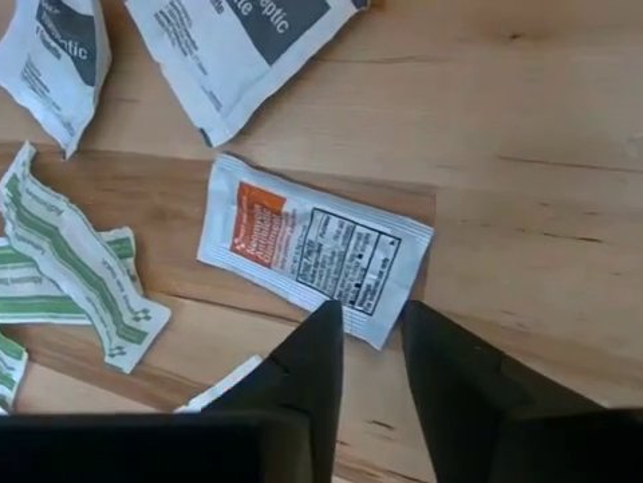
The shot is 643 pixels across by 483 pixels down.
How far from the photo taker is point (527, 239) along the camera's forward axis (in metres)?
0.095

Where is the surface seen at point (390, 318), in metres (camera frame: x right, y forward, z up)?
(0.017, 0.108, -0.019)

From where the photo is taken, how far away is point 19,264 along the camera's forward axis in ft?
0.546

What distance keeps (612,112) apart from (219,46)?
9.3cm

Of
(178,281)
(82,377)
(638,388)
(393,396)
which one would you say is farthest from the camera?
(82,377)

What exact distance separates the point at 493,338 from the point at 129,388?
0.414 feet

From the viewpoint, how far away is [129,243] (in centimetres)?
14.0

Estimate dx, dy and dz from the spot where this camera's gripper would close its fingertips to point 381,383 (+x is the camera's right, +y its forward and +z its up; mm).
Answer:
(1, 7, -20)

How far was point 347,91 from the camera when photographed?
0.343 feet

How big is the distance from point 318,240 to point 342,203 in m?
0.012

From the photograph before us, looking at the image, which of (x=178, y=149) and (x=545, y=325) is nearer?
(x=545, y=325)

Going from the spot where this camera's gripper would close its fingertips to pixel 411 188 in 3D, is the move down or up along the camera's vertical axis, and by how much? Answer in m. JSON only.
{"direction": "up", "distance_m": 0.031}

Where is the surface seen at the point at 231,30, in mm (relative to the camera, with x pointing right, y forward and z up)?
(-23, 110, 54)

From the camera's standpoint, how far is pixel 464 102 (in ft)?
0.311

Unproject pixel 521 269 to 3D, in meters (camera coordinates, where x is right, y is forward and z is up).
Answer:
(0.046, 0.097, -0.006)

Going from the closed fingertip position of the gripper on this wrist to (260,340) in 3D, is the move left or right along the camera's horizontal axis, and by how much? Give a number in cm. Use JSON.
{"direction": "left", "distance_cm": 3.3}

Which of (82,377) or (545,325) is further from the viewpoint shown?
(82,377)

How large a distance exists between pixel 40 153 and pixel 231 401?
0.442 feet

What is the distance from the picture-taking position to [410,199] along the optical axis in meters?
0.103

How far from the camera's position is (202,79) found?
116 millimetres

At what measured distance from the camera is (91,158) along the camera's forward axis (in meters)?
0.142

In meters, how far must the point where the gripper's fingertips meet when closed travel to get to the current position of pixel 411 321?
0.012

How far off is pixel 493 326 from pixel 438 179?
37 millimetres

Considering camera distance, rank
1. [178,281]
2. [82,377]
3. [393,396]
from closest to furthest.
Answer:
[393,396] < [178,281] < [82,377]

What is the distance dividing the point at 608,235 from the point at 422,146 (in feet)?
0.144

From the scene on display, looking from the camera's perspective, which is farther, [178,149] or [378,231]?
[178,149]

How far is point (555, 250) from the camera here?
0.306 ft
